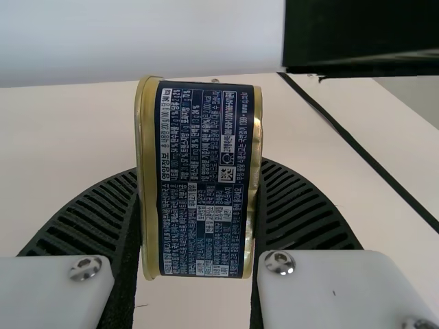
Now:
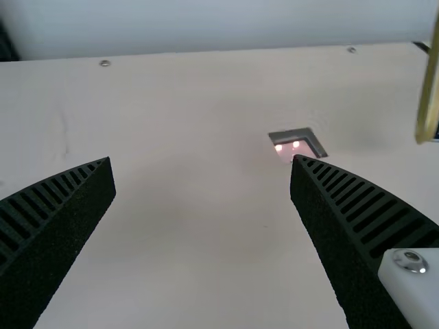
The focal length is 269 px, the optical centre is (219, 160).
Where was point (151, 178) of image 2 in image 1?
out of view
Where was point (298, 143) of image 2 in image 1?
hidden
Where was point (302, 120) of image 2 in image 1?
hidden
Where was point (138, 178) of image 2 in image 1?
out of view
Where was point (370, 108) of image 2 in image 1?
hidden
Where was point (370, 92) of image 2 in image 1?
hidden
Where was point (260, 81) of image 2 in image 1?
[99, 121]
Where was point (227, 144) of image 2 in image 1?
[26, 219]
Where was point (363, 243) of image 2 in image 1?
on the gripper
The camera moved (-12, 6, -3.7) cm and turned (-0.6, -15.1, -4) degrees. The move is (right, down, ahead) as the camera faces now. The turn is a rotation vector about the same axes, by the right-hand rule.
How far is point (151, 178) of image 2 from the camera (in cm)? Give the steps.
In image 1: out of view, so can't triangulate
Depth by eye ≈ 27.7 cm
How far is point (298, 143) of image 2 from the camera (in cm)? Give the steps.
In image 1: hidden, so can't triangulate
Depth by eye ≈ 33.4 cm
